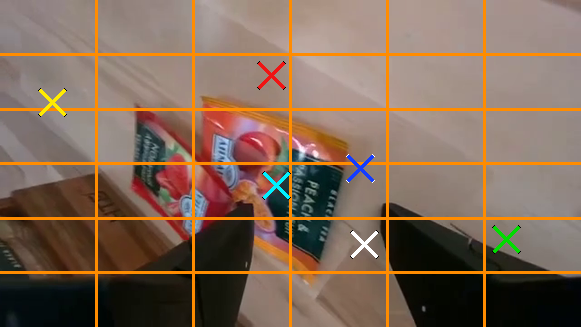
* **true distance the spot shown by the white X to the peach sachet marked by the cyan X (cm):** 4
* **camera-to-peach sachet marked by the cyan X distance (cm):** 12
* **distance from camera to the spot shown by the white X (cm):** 11
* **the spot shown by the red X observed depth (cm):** 12
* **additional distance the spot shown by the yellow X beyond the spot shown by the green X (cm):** 13
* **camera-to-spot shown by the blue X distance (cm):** 11
